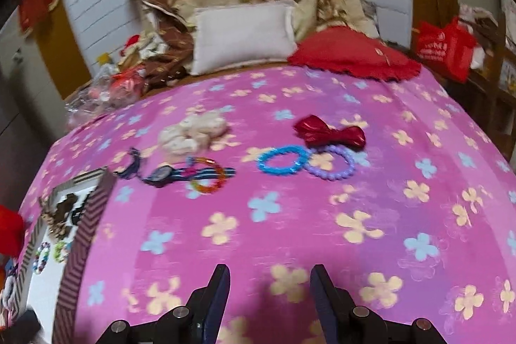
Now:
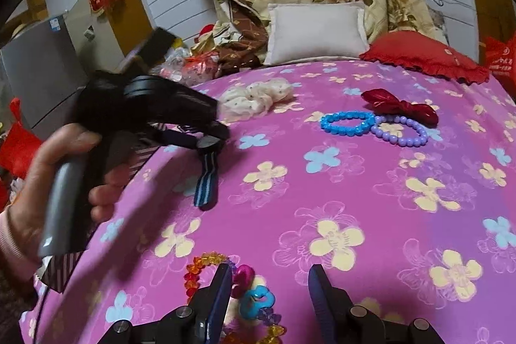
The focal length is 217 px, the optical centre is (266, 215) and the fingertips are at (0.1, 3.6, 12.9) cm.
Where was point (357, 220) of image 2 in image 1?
[300, 262]
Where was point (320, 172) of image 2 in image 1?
[265, 220]
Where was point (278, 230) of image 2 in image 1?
[244, 279]
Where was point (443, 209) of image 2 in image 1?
[369, 239]
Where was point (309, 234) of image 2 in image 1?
[267, 279]
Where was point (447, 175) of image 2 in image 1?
[373, 204]
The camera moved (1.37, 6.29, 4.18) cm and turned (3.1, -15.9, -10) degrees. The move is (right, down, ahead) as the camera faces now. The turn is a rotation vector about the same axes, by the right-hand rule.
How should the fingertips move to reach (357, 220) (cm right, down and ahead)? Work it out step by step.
Match in image 1: (300, 262)
Lens distortion: small
With the camera's turn undone = (300, 262) rotated by (-3.1, 15.9, 10) degrees = (356, 290)
Parallax in y = 290 − 220 = 70 px
Pixels from centre = 290 − 215 = 75 px
Depth = (focal length × move down − pixels from centre × move ahead) / parallax = (217 × 6.29 − 75 × 4.18) / 70 = (1364.93 − 313.5) / 70 = 1051.43 / 70 = 15.0 cm
Right of the camera ≈ 6.7 cm
Down from the camera ≈ 0.4 cm
Offset = (right, down, depth) − fingertips = (6.7, 0.4, 15.0) − (0.1, 3.6, 12.9) = (6.6, -3.2, 2.1) cm
Between the fingers? no
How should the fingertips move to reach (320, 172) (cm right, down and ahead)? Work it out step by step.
Match in image 1: (265, 220)
Lens distortion: small
With the camera's turn undone = (265, 220) rotated by (-3.1, 15.9, 10) degrees = (325, 237)
Parallax in y = 237 − 172 = 65 px
Pixels from centre = 237 − 215 = 22 px
Depth = (focal length × move down − pixels from centre × move ahead) / parallax = (217 × 6.29 − 22 × 4.18) / 65 = (1364.93 − 91.96) / 65 = 1272.97 / 65 = 19.6 cm
Right of the camera ≈ 5.0 cm
Down from the camera ≈ -3.9 cm
Offset = (right, down, depth) − fingertips = (5.0, -3.9, 19.6) − (0.1, 3.6, 12.9) = (4.9, -7.5, 6.7) cm
Between the fingers? no
